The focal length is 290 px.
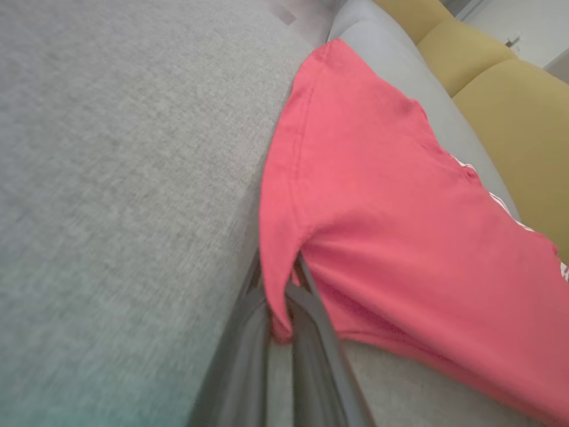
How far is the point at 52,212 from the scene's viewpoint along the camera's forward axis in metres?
0.081

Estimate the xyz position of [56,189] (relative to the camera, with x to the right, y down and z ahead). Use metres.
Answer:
(-0.069, -0.007, 0.085)

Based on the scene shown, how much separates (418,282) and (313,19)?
2.726m

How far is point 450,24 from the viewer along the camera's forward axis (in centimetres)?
208.4

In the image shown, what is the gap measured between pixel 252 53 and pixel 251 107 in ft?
0.222

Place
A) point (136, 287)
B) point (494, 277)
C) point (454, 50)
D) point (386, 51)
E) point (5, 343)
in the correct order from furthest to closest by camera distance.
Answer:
point (454, 50) → point (386, 51) → point (494, 277) → point (136, 287) → point (5, 343)

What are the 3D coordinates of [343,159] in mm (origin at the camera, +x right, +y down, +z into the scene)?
(35, -32, 175)

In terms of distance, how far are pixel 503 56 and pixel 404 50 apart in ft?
2.227

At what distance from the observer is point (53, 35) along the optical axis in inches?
4.45

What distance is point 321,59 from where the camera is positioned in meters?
0.251

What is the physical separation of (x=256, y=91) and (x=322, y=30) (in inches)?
98.87

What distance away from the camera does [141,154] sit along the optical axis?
0.351ft

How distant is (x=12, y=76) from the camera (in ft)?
0.310

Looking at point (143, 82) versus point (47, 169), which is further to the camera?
point (143, 82)

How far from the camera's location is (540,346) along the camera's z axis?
0.163 meters

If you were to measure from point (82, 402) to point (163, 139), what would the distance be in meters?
0.091

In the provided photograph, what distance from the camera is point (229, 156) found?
0.433ft

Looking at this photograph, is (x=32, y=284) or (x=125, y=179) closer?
(x=32, y=284)

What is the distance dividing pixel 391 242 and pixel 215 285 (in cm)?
9.3

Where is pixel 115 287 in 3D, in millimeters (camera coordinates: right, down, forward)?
(-49, 22, 81)

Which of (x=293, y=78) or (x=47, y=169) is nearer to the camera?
(x=47, y=169)

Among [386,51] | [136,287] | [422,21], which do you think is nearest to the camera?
[136,287]

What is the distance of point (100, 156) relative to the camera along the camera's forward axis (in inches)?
3.85
